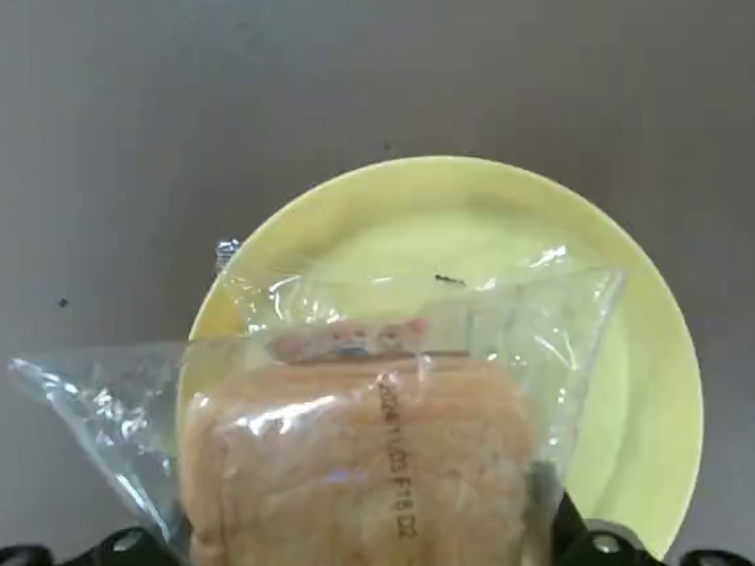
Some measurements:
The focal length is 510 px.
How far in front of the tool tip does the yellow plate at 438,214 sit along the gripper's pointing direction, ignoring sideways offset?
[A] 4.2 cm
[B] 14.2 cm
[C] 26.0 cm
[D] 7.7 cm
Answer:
[A]
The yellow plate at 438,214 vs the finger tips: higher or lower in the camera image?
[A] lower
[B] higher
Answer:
[B]
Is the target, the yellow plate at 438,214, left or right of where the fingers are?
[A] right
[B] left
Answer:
[A]
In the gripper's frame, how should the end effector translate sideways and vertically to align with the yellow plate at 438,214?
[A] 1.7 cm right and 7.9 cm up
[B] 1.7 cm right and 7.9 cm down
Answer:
[A]
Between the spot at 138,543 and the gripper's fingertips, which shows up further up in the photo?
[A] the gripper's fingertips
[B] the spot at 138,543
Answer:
[A]
